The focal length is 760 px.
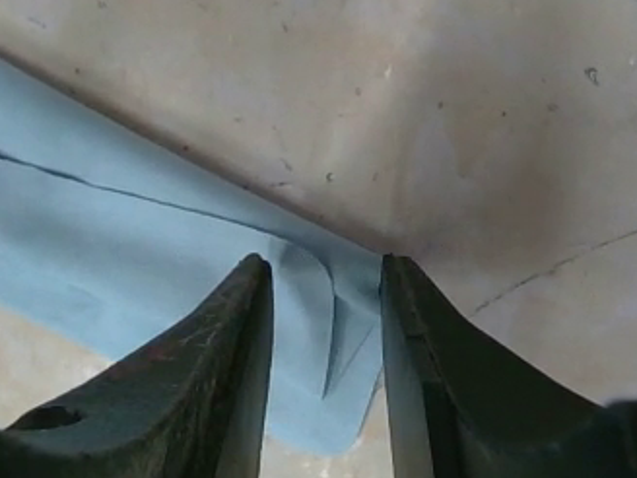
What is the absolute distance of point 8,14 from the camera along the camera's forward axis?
165 mm

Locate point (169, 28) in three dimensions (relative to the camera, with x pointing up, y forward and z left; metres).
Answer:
(0.043, 0.153, 0.030)

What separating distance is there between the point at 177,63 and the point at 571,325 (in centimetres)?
9.5

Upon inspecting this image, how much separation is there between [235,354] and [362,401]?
7.5 cm

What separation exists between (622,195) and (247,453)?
0.260 feet

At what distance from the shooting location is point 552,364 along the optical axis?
152mm

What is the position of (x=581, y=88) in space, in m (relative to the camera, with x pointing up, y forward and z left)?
(0.026, 0.130, -0.046)

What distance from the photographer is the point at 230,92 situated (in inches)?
6.07

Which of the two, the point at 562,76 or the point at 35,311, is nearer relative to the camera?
the point at 562,76

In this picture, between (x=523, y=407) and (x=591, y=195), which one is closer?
(x=523, y=407)

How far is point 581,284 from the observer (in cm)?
14.4

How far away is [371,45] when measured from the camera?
140 mm

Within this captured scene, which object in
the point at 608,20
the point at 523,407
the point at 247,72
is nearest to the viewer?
the point at 523,407

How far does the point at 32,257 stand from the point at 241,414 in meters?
0.102

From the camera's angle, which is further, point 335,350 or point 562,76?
point 335,350

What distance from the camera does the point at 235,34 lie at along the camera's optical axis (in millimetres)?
149

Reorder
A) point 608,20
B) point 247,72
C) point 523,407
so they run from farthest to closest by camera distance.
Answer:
point 247,72 → point 608,20 → point 523,407

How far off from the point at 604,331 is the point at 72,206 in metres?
0.117

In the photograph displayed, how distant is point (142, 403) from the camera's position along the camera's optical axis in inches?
3.17

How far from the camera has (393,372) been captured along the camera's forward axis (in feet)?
0.394

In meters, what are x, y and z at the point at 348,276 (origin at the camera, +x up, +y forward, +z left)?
(-0.008, 0.159, -0.006)

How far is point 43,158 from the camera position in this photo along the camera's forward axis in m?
0.172

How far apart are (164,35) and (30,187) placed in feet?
0.165
